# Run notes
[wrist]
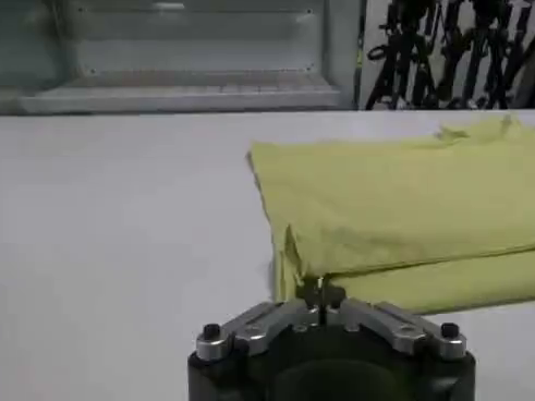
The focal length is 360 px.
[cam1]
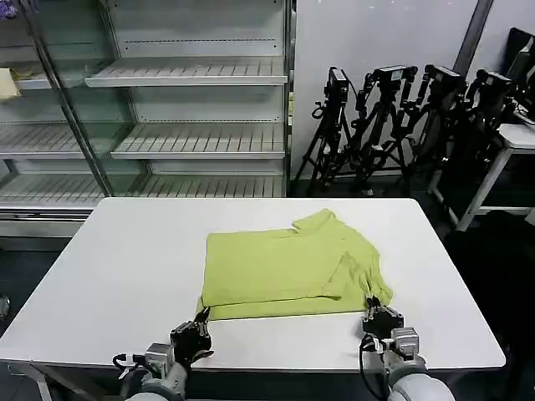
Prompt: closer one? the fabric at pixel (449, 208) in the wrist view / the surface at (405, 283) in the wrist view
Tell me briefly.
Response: Looks like the surface at (405, 283) in the wrist view.

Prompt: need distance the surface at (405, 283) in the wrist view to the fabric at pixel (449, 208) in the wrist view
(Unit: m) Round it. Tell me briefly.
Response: About 0.12 meters.

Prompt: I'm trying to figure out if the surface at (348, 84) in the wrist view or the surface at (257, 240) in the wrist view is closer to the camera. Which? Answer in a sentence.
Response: The surface at (257, 240) in the wrist view sits closer.

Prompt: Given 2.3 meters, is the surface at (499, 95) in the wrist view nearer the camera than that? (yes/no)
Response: Yes.

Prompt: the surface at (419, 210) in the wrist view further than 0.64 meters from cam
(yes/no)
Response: No.

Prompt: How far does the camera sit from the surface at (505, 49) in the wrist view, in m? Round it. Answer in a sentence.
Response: That's 1.26 meters.

